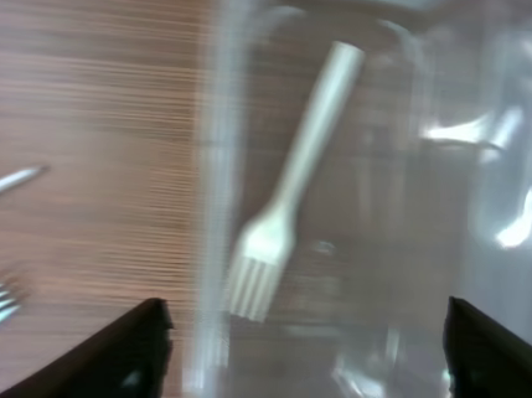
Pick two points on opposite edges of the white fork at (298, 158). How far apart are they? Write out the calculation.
True span ≈ 17.9 cm
Opposite edges: (238, 314), (343, 43)
Span in the image = √((343 − 238)² + (314 − 43)²) = 291 px
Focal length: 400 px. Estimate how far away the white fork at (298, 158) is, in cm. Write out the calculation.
Depth = focal length × true span / span in the image = 400 × 17.9 / 291 = 24.6 cm
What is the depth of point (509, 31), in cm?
26.2
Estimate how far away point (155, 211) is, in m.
0.237
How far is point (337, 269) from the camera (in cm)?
25.9
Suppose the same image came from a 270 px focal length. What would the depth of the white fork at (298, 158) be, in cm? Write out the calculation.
Depth = focal length × true span / span in the image = 270 × 17.9 / 291 = 16.6 cm
